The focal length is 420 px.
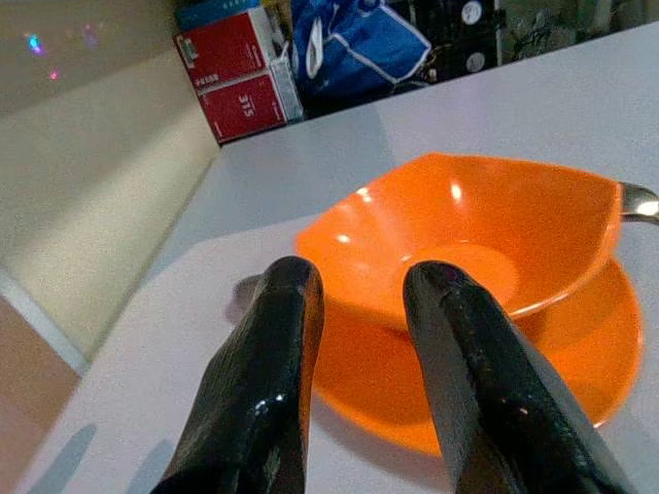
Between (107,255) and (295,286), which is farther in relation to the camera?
(107,255)

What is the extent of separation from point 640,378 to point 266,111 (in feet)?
2.45

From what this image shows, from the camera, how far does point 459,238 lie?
317 mm

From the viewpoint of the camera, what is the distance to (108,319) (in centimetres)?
42.3

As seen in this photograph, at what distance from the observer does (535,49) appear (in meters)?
0.88

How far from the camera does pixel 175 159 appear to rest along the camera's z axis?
66.9 centimetres

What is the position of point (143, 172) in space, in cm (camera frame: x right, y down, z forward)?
(-25.0, -9.4, 55.5)

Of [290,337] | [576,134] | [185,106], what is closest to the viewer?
[290,337]

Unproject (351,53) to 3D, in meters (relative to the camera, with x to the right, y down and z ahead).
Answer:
(0.042, -0.370, 0.811)

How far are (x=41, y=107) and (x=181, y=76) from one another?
0.40 metres

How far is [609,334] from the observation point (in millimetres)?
221

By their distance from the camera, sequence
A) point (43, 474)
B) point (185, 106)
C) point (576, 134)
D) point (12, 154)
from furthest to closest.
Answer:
point (185, 106), point (576, 134), point (12, 154), point (43, 474)

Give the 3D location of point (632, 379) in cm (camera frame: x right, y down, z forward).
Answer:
(14.5, 6.6, 19.9)

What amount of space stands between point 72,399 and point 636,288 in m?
0.39

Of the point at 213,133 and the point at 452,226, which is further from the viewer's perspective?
the point at 213,133

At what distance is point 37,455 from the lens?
0.28m

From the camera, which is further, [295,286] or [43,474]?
[43,474]

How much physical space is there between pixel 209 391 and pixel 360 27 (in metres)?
0.87

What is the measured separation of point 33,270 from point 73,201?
91 mm

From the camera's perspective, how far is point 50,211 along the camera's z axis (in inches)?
15.13

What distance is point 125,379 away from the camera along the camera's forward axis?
31.6 cm

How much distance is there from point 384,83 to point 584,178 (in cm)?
65.1

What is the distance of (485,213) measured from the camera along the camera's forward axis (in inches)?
12.28
